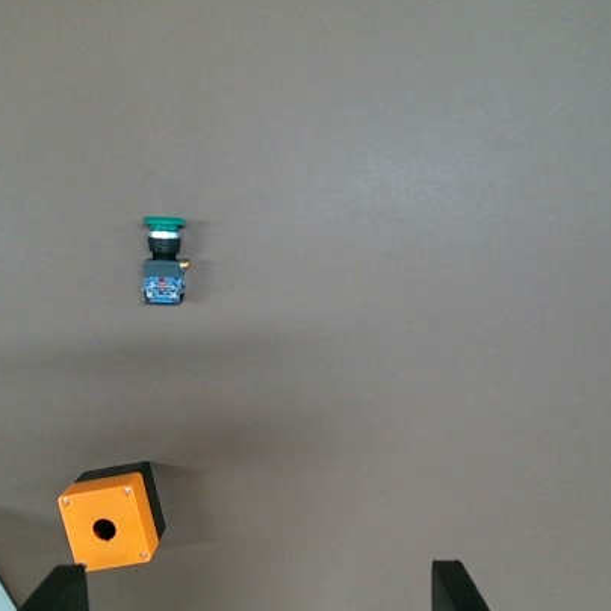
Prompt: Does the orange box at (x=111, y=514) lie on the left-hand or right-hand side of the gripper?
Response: left

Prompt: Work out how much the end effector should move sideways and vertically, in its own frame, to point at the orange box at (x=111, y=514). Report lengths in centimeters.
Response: left: 15.9 cm, down: 12.7 cm

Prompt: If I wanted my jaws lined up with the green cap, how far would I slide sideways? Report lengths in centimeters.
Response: left: 10.0 cm

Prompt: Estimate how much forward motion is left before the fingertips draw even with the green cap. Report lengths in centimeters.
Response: 38.2 cm

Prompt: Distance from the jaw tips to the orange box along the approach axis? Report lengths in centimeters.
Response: 36.5 cm

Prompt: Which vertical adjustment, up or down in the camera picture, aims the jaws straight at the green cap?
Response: up

